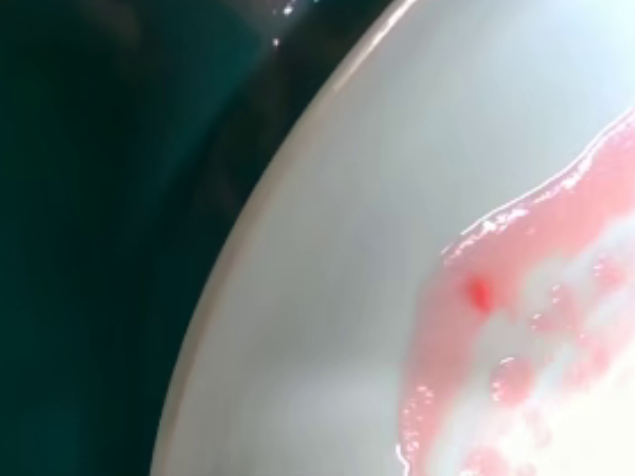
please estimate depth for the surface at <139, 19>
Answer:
7.9cm
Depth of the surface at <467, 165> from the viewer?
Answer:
9.2cm
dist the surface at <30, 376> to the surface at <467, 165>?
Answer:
5.8cm
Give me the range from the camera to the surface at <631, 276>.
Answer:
10.1cm
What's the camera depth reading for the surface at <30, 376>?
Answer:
8.6cm
